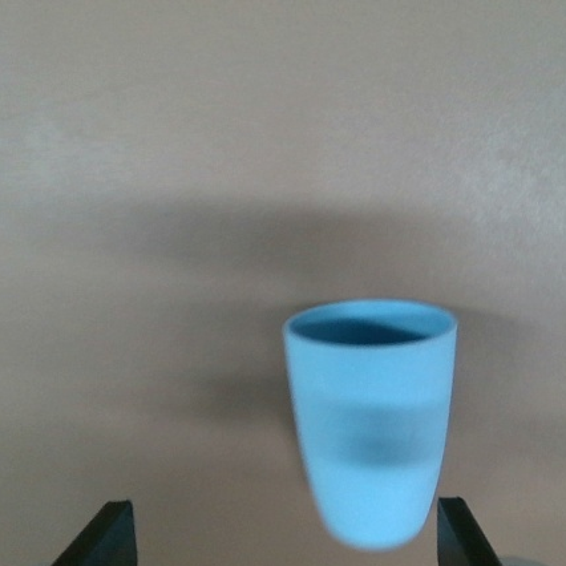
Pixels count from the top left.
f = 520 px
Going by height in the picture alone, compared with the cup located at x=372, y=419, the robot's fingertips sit lower.
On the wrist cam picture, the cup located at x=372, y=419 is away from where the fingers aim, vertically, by 1.4 cm up.
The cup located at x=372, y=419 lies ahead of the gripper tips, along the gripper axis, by 5.0 cm.
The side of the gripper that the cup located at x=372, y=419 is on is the right.
